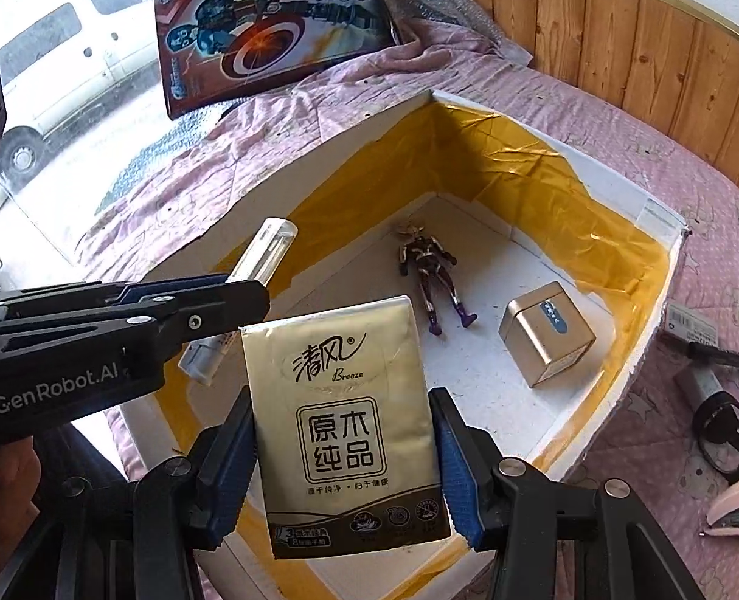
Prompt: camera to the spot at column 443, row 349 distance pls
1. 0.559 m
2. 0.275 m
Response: 2

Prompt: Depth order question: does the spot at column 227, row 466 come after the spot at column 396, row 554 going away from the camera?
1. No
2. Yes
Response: 1

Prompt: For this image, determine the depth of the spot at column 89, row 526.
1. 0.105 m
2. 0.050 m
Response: 2

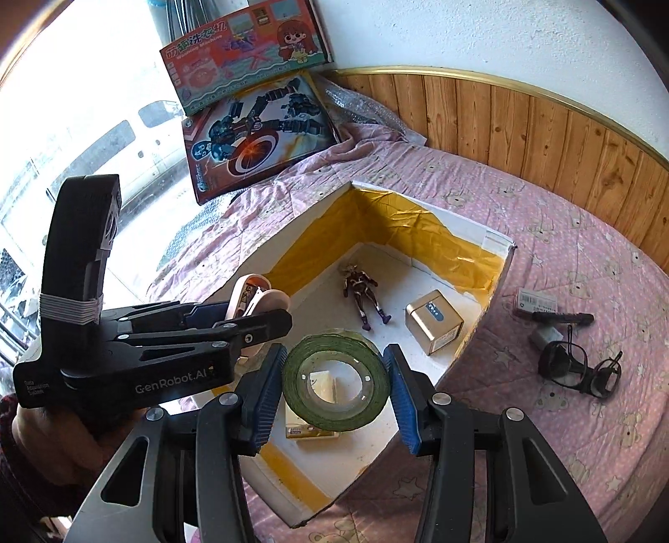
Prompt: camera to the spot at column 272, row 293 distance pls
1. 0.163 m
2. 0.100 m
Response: 1

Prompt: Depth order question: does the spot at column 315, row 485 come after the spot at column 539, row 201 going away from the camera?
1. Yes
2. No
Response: 2

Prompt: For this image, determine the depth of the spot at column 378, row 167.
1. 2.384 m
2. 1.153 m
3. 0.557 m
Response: 3

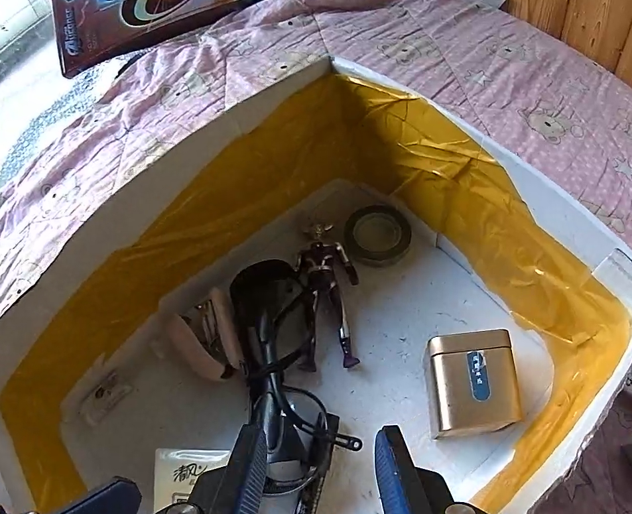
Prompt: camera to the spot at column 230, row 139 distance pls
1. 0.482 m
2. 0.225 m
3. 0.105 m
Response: 2

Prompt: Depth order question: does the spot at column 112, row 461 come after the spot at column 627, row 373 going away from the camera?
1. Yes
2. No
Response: 1

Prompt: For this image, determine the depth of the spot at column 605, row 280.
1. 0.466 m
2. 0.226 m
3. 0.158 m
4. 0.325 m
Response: 3

